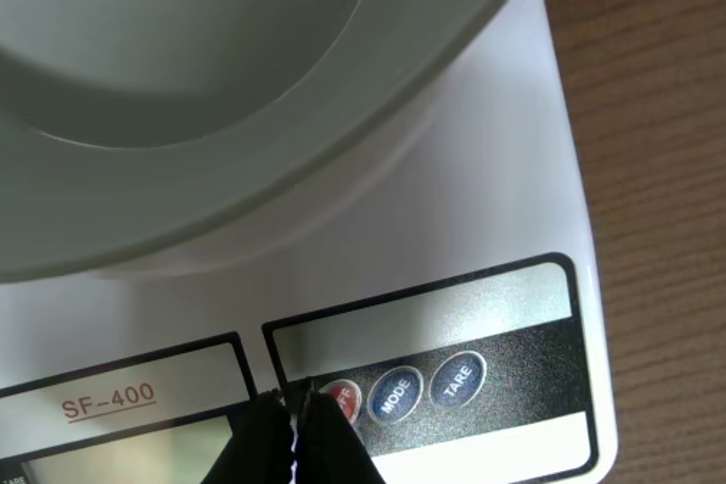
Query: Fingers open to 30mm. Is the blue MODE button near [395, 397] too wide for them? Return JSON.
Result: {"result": false}
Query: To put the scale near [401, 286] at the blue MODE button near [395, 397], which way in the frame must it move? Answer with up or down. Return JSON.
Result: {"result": "down"}
